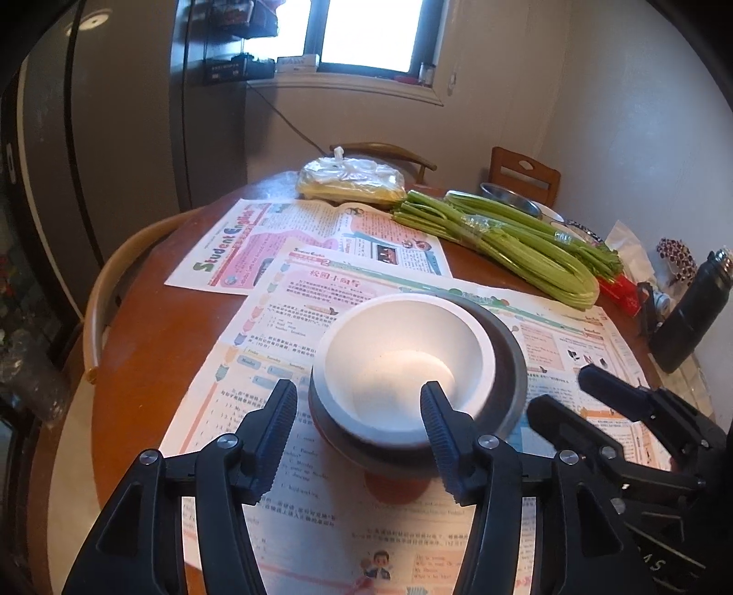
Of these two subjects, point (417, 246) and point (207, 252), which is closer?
point (207, 252)

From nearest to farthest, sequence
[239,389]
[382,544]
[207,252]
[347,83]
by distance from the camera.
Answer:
[382,544]
[239,389]
[207,252]
[347,83]

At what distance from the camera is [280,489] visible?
0.556 feet

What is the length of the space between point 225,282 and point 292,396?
25.3 centimetres

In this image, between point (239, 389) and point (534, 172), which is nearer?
point (239, 389)

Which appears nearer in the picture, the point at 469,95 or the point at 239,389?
the point at 239,389

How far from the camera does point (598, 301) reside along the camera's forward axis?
43.4 centimetres

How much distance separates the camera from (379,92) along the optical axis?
100.2 centimetres

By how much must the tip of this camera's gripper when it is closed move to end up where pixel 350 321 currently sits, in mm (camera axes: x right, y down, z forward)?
(-7, -30, 61)

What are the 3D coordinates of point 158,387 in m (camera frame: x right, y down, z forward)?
(-0.186, 0.068, 0.203)

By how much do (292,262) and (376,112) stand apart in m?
1.15

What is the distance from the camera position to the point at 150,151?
532 mm

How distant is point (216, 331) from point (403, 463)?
216 mm

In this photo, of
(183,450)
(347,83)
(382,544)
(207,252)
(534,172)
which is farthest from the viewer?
(534,172)

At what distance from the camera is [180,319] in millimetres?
264

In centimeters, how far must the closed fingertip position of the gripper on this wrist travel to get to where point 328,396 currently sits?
3.0

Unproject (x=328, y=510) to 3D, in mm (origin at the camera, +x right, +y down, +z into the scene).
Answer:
(-23, 139, 164)

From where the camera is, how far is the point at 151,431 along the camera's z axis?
17.3 centimetres

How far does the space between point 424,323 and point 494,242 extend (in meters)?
0.31

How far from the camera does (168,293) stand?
28.6 centimetres

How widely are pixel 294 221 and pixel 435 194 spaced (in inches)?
15.80

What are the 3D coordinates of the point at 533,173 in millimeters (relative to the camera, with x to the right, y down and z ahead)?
(838, -683, 1071)

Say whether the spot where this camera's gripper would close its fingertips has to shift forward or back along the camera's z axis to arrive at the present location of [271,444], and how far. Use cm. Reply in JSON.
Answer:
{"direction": "back", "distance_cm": 4.7}

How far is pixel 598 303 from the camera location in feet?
1.41

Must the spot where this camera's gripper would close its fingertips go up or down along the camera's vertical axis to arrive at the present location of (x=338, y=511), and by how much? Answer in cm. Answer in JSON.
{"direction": "down", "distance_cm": 10.6}

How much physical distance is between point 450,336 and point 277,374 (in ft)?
0.49

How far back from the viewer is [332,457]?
19.5 centimetres
